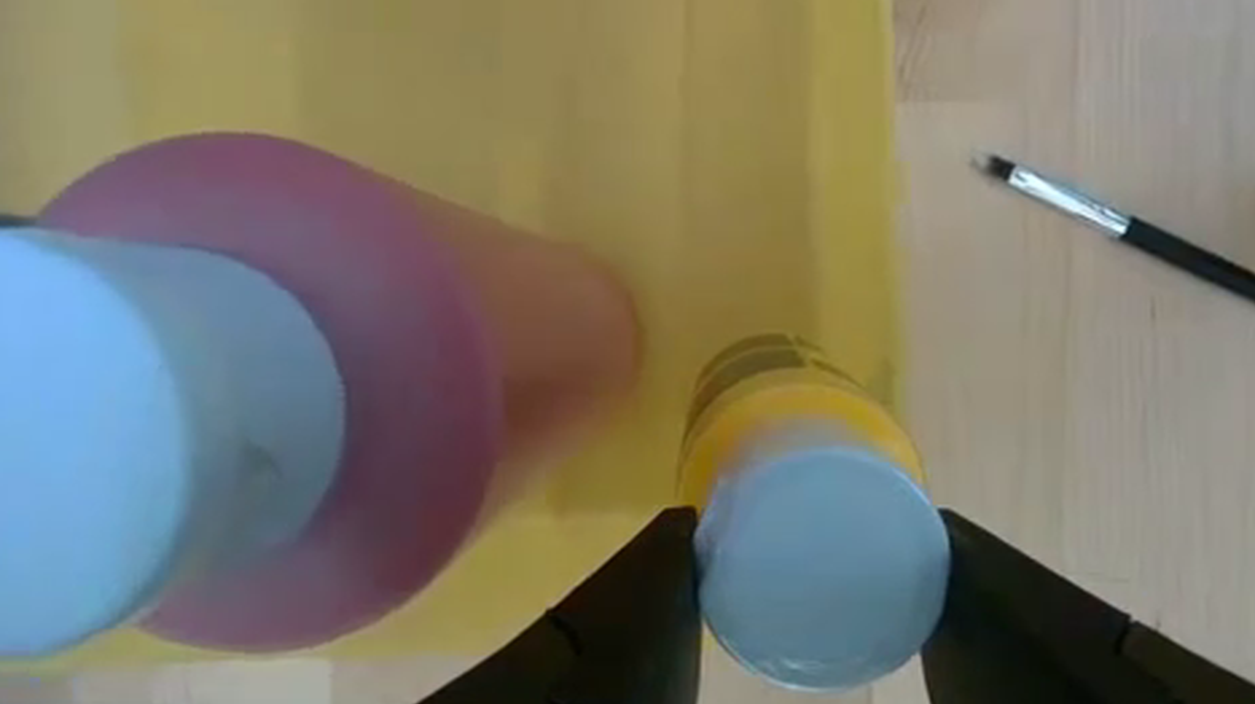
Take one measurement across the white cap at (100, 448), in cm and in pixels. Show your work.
Physical size: about 2.4 cm
Endpoints: (100, 240), (100, 630)
Size in the image = 630 - 240 = 390 px
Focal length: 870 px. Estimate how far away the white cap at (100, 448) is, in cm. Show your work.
Depth = focal length * physical size / size in the image = 870 * 2.4 / 390 = 5.4 cm
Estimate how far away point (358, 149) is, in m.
0.212
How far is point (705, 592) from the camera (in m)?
0.093
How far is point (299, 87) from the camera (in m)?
0.210
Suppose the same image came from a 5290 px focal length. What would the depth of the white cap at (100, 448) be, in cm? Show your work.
Depth = focal length * physical size / size in the image = 5290 * 2.4 / 390 = 32.6 cm
